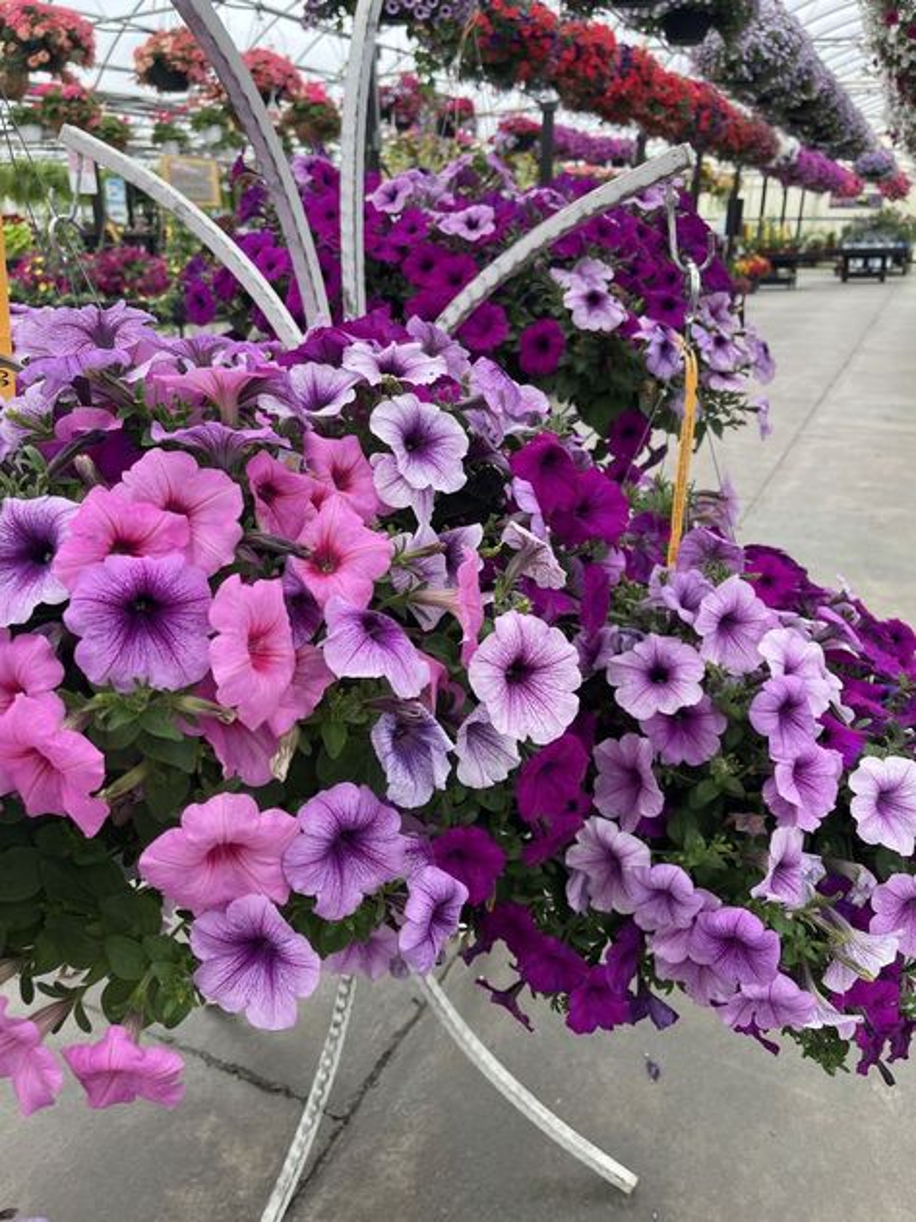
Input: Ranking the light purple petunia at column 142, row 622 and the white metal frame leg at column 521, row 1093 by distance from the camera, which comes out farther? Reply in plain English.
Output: Between the light purple petunia at column 142, row 622 and the white metal frame leg at column 521, row 1093, the more distant from the lens is the white metal frame leg.
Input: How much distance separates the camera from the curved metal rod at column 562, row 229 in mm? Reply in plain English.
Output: The curved metal rod at column 562, row 229 lies at roughly 1080 millimeters from the camera.
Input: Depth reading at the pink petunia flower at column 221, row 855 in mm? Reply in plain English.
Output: The z-distance from the camera to the pink petunia flower at column 221, row 855 is 788 millimeters.
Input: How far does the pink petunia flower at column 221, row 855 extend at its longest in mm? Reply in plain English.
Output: Lengthwise, the pink petunia flower at column 221, row 855 comes in at around 77 millimeters.
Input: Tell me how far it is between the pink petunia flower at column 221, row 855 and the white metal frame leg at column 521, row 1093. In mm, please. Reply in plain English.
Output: The direct distance between the pink petunia flower at column 221, row 855 and the white metal frame leg at column 521, row 1093 works out to 593 millimeters.
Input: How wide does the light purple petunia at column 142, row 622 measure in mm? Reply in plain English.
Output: The width across the light purple petunia at column 142, row 622 works out to 66 millimeters.
